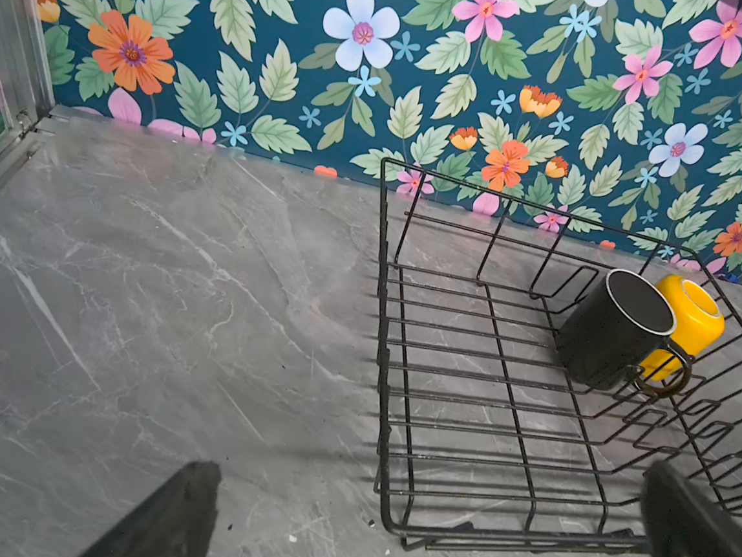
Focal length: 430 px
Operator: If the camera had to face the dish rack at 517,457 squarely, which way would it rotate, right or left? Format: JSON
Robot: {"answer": "right"}
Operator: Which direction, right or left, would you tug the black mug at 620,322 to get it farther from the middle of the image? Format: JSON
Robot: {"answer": "right"}
